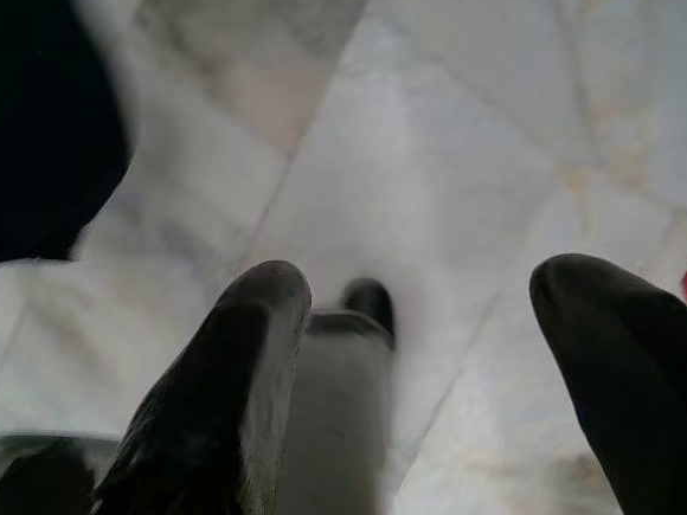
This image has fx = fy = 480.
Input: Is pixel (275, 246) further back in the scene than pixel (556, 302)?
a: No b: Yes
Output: b
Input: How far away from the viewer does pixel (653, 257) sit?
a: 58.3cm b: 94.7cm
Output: a
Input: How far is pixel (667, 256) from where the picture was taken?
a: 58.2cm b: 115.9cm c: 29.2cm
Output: a
